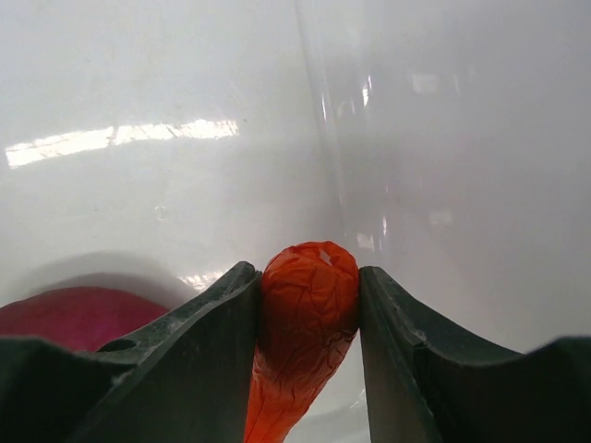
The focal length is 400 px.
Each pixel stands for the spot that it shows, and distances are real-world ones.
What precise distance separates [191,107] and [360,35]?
93 millimetres

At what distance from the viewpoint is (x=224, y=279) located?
0.389 feet

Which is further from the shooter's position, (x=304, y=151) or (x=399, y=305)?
(x=304, y=151)

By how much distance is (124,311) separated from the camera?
19.6 centimetres

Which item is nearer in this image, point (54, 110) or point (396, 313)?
point (396, 313)

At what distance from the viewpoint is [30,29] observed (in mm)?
188

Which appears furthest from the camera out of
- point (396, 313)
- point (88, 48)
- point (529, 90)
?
point (529, 90)

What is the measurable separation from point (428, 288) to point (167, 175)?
16.3cm

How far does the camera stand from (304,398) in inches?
5.38

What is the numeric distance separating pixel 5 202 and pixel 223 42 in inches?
5.33

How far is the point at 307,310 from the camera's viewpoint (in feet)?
0.394

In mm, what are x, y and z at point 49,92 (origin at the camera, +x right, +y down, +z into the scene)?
(-118, -62, 195)

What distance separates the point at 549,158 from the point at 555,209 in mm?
32

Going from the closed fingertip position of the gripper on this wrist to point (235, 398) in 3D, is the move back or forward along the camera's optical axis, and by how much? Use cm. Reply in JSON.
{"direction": "back", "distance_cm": 5.7}

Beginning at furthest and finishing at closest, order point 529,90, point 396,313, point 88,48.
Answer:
point 529,90, point 88,48, point 396,313

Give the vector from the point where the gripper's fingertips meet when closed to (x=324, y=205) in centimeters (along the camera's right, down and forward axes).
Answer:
(1.1, -2.6, 7.1)

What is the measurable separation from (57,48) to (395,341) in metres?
0.203

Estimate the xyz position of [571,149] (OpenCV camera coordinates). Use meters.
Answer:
(0.162, -0.043, 0.224)

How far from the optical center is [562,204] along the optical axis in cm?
23.3

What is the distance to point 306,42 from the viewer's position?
19.9cm

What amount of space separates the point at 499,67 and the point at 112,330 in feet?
0.782

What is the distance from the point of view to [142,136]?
0.203m

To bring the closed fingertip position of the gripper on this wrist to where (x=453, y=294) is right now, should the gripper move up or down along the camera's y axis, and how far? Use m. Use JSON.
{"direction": "down", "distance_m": 0.028}

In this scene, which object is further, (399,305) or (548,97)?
(548,97)

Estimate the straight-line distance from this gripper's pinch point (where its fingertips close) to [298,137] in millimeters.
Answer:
86

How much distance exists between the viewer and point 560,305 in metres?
0.252

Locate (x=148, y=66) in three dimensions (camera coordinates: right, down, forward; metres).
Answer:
(-0.071, -0.075, 0.195)
